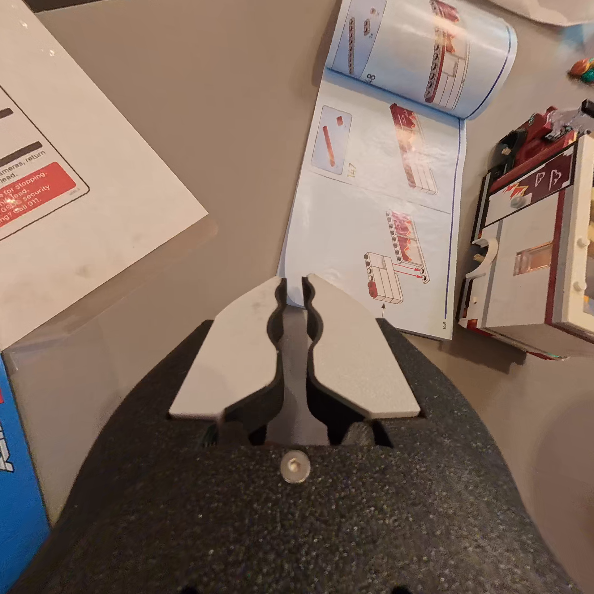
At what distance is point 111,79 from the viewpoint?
6.57 inches

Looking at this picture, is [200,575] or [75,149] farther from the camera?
[75,149]

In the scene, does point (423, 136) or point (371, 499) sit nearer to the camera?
point (371, 499)

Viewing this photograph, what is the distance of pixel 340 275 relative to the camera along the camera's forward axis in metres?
0.169

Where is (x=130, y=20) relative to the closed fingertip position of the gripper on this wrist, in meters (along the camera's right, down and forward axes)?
(-0.118, -0.187, 0.033)

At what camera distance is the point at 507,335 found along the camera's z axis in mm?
157

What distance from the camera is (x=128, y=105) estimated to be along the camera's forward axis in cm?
16.6

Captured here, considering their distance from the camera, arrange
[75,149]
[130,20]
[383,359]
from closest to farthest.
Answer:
[383,359]
[75,149]
[130,20]

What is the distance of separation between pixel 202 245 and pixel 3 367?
116mm

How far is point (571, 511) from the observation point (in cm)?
17.2

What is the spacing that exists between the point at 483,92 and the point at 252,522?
27.7cm

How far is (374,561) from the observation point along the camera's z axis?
0.039 metres

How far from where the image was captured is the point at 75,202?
149 mm

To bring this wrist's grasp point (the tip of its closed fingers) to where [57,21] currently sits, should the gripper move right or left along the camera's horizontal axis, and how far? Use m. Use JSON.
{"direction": "left", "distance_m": 0.160}

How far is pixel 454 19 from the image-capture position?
170mm

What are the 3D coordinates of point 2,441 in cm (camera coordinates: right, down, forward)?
(-13.2, 6.5, 11.2)

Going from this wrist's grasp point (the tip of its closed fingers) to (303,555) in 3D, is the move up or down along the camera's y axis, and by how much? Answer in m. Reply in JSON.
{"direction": "down", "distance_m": 0.050}

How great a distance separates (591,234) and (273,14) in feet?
0.887

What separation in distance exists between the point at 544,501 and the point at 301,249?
238mm

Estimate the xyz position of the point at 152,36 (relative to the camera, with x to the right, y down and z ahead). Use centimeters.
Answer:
(-10.4, -18.6, 17.8)

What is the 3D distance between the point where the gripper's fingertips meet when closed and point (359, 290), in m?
0.051

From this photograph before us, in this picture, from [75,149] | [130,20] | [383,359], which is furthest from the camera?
[130,20]

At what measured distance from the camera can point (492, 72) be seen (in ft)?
0.580

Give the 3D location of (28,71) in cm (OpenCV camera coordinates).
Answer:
(-17.0, -14.3, 15.7)

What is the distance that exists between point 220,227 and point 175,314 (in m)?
0.062

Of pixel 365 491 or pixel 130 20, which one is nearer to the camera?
pixel 365 491

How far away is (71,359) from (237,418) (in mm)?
127
